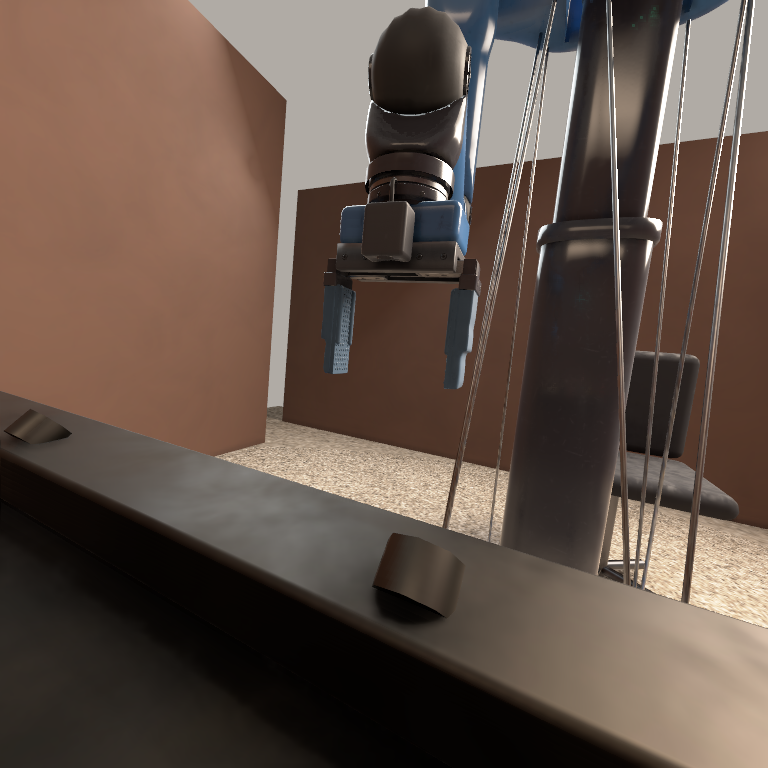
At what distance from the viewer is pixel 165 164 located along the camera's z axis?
6.136 feet

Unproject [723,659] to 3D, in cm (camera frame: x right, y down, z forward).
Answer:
(8.2, 6.7, 8.4)

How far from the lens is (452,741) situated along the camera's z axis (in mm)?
76

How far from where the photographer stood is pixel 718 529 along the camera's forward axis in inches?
79.37

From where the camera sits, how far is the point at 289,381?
355.7 centimetres

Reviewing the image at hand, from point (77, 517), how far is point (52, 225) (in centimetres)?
201.3

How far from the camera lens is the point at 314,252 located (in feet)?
10.984

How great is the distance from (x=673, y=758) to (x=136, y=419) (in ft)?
7.623

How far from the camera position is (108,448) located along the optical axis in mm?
184

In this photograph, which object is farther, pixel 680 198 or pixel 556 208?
pixel 680 198

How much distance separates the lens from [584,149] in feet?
1.807

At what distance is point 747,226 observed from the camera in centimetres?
205.2

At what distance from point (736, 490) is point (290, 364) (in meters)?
3.521

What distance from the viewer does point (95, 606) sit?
0.112 m

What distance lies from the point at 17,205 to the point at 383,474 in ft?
7.242

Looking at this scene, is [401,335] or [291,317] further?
[291,317]

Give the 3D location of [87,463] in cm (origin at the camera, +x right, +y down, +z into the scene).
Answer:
(-13.9, 3.7, 16.3)

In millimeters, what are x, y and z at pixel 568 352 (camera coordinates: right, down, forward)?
(302, -51, 569)

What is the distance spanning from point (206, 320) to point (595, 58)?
2.221m

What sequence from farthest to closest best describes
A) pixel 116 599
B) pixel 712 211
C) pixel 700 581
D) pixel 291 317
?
pixel 291 317 → pixel 712 211 → pixel 700 581 → pixel 116 599

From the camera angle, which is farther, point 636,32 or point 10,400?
point 636,32

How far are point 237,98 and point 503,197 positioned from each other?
1.914m

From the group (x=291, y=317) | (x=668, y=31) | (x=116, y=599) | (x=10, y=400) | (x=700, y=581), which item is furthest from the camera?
(x=291, y=317)
